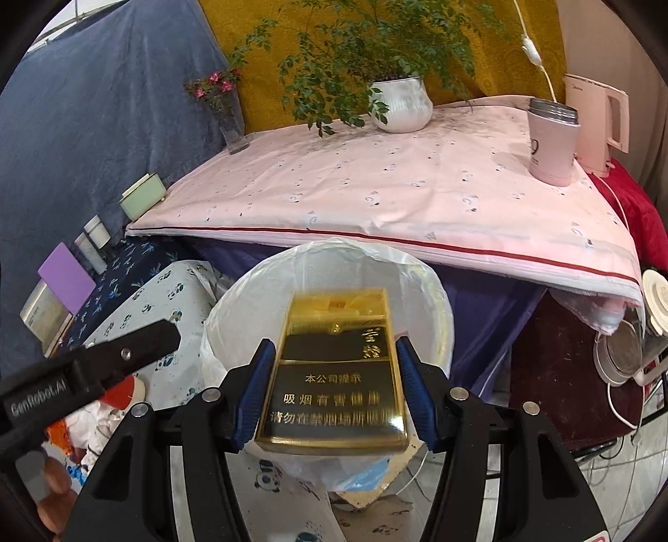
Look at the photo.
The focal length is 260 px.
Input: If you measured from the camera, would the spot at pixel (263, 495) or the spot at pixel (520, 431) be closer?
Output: the spot at pixel (520, 431)
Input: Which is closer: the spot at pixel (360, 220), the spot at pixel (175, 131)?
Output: the spot at pixel (360, 220)
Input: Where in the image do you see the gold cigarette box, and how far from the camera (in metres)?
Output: (336, 375), 0.10 meters
